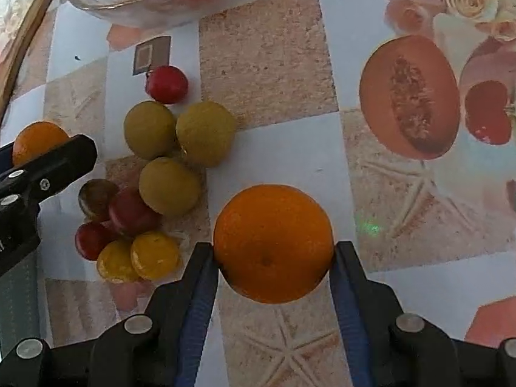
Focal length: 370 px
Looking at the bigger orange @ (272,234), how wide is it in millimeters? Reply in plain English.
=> It measures about 36 mm.
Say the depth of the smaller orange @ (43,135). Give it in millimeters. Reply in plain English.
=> About 155 mm from the camera.
